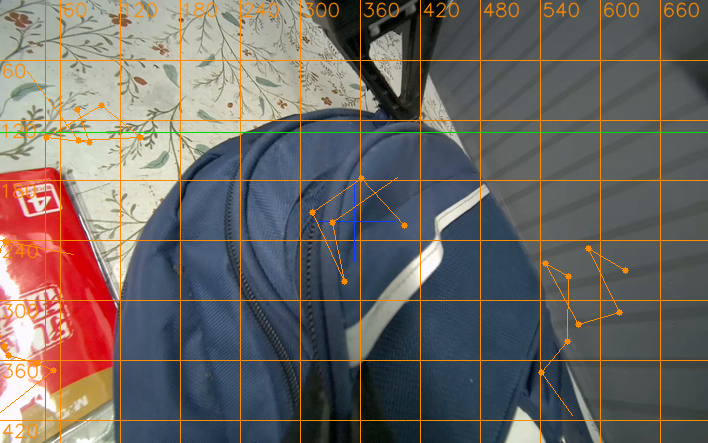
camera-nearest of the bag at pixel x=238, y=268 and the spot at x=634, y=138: bag at pixel x=238, y=268
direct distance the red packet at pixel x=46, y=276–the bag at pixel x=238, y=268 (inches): 6.1
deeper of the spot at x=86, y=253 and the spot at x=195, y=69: spot at x=195, y=69
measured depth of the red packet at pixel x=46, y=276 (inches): 6.3
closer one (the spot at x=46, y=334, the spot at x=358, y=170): spot at x=358, y=170
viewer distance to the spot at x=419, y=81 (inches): 6.4
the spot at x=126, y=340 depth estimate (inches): 4.9
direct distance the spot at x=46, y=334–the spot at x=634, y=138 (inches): 26.6
